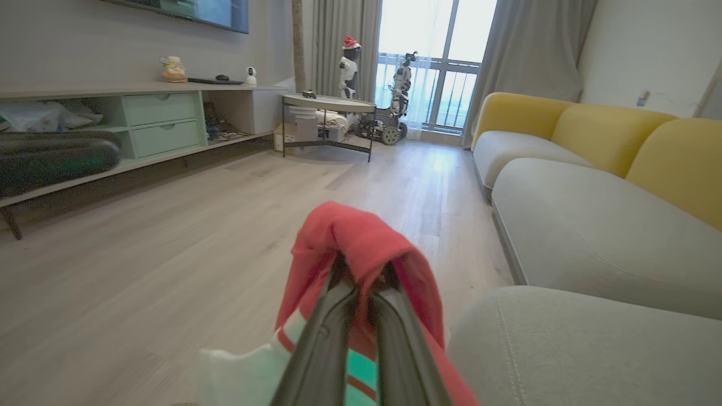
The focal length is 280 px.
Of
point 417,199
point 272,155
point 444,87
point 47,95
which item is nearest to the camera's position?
point 47,95

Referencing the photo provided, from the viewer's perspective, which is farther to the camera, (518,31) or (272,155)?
(518,31)

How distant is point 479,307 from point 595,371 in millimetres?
184

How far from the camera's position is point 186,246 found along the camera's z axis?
107.7cm

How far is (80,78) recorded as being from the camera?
137.7cm

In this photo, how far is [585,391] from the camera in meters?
0.283

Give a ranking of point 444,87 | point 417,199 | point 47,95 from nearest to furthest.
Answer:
point 47,95 < point 417,199 < point 444,87

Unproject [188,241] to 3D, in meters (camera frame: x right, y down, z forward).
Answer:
(-0.678, 0.152, 1.107)

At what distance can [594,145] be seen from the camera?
1699 mm

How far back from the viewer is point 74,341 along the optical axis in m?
0.662

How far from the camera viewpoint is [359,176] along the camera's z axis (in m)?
2.037

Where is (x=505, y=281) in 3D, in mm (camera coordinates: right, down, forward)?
(544, 295, 1043)

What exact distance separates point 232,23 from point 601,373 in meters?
2.803

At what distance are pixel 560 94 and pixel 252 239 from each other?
326.9 cm

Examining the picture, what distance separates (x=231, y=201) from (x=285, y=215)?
0.321m

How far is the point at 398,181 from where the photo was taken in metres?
2.022

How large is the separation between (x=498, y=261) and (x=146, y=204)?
65.04 inches

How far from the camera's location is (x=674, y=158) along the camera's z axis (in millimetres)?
1111

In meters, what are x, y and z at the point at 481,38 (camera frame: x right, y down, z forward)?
(1.448, -1.961, 3.299)

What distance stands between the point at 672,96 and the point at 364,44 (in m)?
2.892

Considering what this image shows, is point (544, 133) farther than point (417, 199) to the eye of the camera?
Yes

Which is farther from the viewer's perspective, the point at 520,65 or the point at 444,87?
the point at 444,87

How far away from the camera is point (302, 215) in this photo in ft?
4.593
